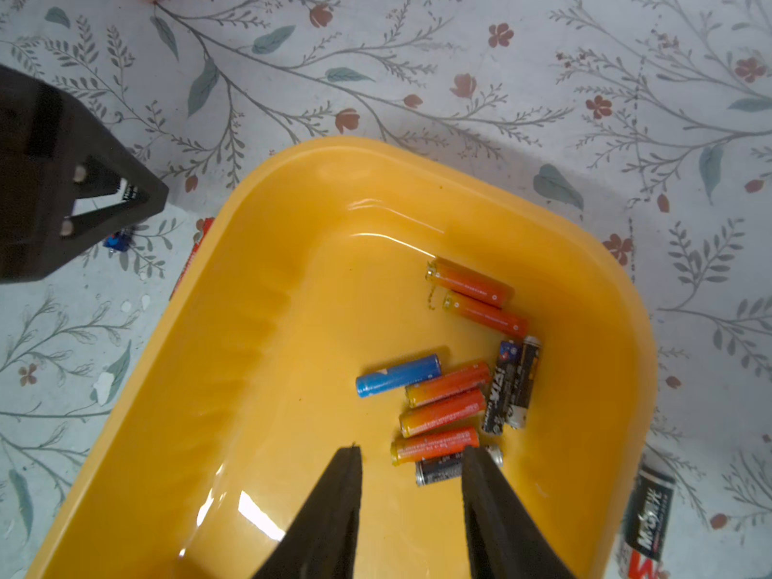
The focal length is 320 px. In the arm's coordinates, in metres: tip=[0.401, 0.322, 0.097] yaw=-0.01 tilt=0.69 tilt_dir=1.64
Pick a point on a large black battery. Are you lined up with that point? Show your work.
Large black battery: at (651, 516)
Going straight down, the gripper lands at: (421, 425)
Offset right in the image ≈ 0.105 m
Offset up in the image ≈ -0.035 m
Image right, in the arm's axes = (cos(yaw), sin(yaw)) = (cos(-0.01), sin(-0.01)) = (1.000, -0.010)
Image up, in the arm's axes = (-sin(yaw), cos(yaw)) = (0.010, 1.000)
Move = offset right × image right + offset up × image up = 0.105 × (1.000, -0.010) + (-0.035) × (0.010, 1.000) = (0.105, -0.036) m
Target = tip + move = (0.401, 0.322) + (0.105, -0.036) = (0.506, 0.286) m
Distance to move = √(0.105² + (-0.036)²) = 0.111 m
Lined up (within 0.02 m)? 0.111 ≥ 0.02, so no
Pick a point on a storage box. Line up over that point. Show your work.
Storage box: at (277, 352)
Going straight down, the gripper lands at: (421, 425)
Offset right in the image ≈ -0.078 m
Offset up in the image ≈ 0.032 m
Image right, in the arm's axes = (cos(yaw), sin(yaw)) = (cos(-0.01), sin(-0.01)) = (1.000, -0.010)
Image up, in the arm's axes = (-sin(yaw), cos(yaw)) = (0.010, 1.000)
Move = offset right × image right + offset up × image up = -0.078 × (1.000, -0.010) + 0.032 × (0.010, 1.000) = (-0.078, 0.033) m
Target = tip + move = (0.401, 0.322) + (-0.078, 0.033) = (0.323, 0.355) m
Distance to move = √((-0.078)² + 0.033²) = 0.085 m
Already lined up (within 0.02 m)? 0.085 ≥ 0.02, so no
